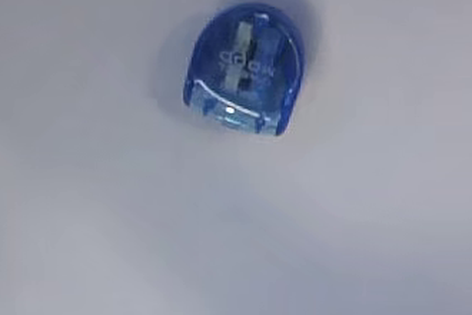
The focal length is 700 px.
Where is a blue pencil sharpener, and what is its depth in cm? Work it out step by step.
Location: (246, 68)
Edge pixels: (229, 128), (265, 3)
Span in the image = sqrt((265 - 229)^2 + (128 - 3)^2) = 130 px
Physical span ≈ 4.0 cm
Depth = focal length * physical span / span in the image = 700 * 4.0 / 130 = 21.5 cm
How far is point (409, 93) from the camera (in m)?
0.237
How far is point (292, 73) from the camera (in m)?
0.222
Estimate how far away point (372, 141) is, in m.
0.244
